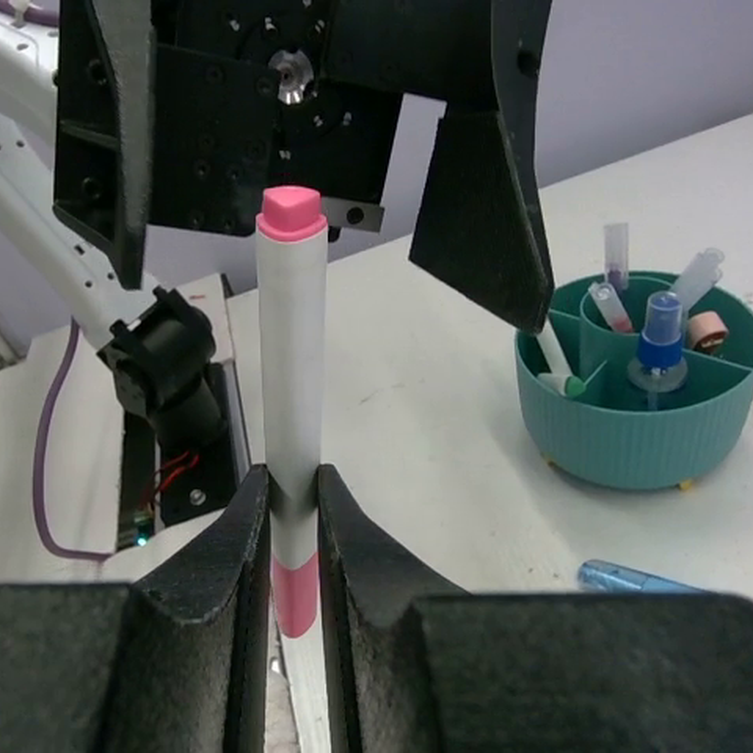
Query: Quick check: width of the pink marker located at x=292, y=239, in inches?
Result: 0.5 inches
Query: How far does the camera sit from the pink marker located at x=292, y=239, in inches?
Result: 4.3 inches
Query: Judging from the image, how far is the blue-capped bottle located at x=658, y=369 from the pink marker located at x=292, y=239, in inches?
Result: 12.6 inches
